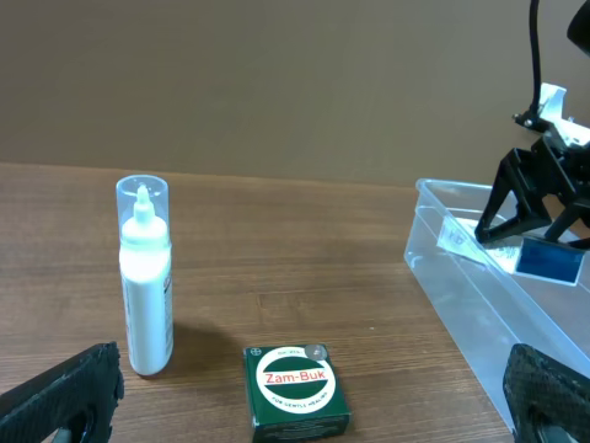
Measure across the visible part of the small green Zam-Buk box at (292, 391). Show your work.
True size ≈ 6.3 cm
Opposite edges: (248, 397), (340, 386)
Apparent size = √((340 - 248)² + (397 - 386)²) = 93 px
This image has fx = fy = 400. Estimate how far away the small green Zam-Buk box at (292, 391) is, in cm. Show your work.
Depth = focal length × true size / apparent size = 400 × 6.3 / 93 = 27.1 cm
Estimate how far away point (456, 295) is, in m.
0.371
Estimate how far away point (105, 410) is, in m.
0.089
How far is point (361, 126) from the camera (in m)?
0.618
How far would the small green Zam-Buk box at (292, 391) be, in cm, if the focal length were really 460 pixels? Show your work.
Depth = focal length × true size / apparent size = 460 × 6.3 / 93 = 31.2 cm
